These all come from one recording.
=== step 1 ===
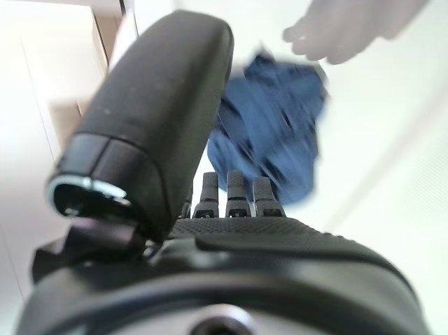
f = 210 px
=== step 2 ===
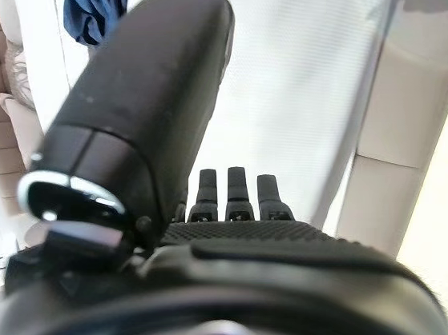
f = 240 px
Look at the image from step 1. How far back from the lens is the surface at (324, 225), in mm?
362 millimeters

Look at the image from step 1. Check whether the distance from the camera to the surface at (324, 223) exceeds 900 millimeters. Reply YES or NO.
NO

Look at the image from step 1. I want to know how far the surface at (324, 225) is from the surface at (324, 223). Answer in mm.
3 millimeters

